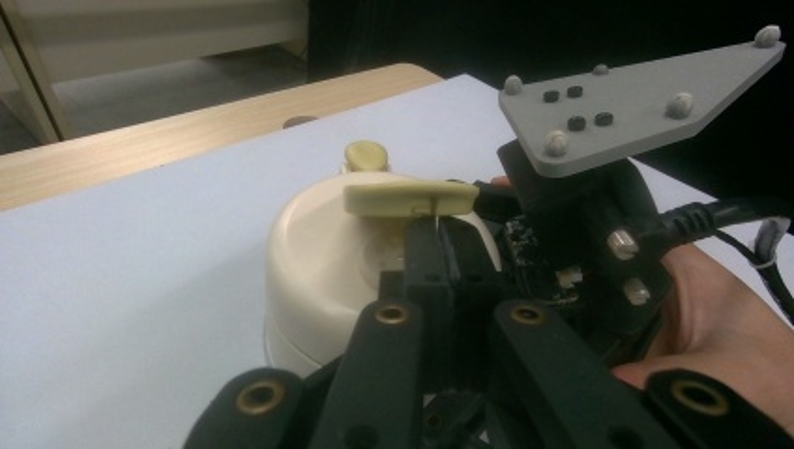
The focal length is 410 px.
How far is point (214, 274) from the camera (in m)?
0.248
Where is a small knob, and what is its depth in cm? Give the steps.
Pixel: (369, 154)
Opposite edges: (345, 156), (386, 156)
Size in the image = 386 - 345 = 41 px
Real size ≈ 1.7 cm
Distance = focal length * real size / size in the image = 410 * 1.7 / 41 = 17.0 cm
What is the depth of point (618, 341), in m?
0.095
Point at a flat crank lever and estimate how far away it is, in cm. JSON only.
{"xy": [407, 199], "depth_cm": 10.0}
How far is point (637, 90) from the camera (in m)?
0.114
